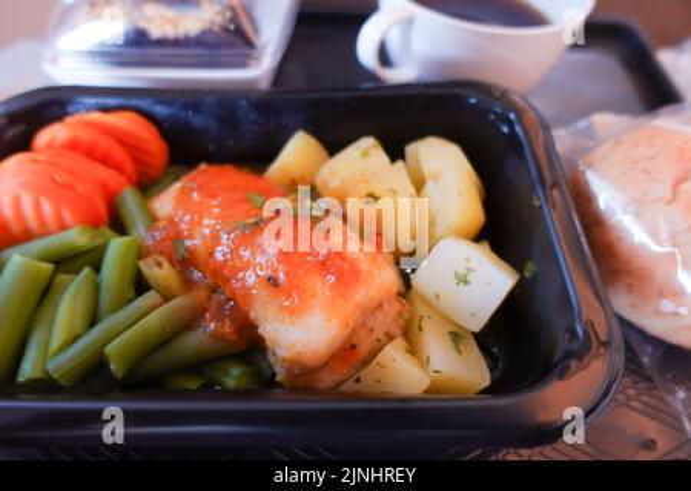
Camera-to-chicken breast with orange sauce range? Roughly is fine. The chicken breast with orange sauce is at a depth of 30 cm.
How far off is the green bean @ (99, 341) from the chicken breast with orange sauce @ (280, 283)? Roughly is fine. Measured point to point, the chicken breast with orange sauce @ (280, 283) and the green bean @ (99, 341) are 6 cm apart.
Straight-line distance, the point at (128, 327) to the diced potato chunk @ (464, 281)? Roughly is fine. The segment joining the point at (128, 327) and the diced potato chunk @ (464, 281) has a length of 11 cm.
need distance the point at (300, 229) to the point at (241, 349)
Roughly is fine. The actual distance between the point at (300, 229) and the point at (241, 349) is close to 4 cm.
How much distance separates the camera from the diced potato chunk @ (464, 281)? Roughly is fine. Relative to the camera, the diced potato chunk @ (464, 281) sits at a depth of 32 cm.
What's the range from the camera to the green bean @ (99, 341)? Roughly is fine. The green bean @ (99, 341) sits 30 cm from the camera.
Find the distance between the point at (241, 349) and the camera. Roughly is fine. As far as I can tell, the point at (241, 349) is 32 cm from the camera.
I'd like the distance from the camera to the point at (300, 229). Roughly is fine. From where the picture was taken, the point at (300, 229) is about 31 cm away.
